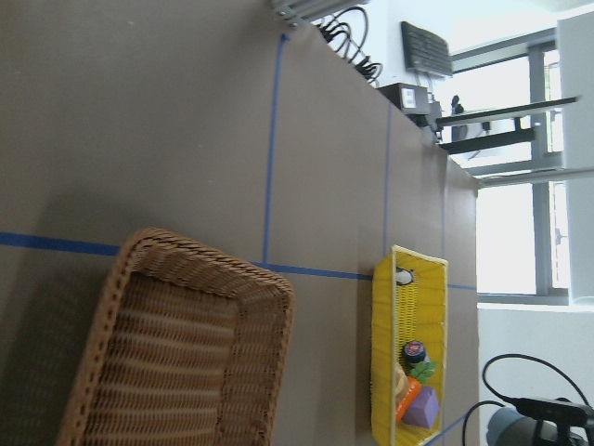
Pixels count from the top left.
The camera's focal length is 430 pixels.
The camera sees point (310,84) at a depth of 71.2 centimetres.
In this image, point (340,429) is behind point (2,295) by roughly 40.5 centimetres.
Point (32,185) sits 35.8 centimetres from the camera.
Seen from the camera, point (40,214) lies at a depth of 36.0 centimetres.
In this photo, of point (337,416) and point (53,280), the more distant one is point (337,416).
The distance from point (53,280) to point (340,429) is 55.5 centimetres.
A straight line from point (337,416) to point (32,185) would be 59.0 centimetres long.
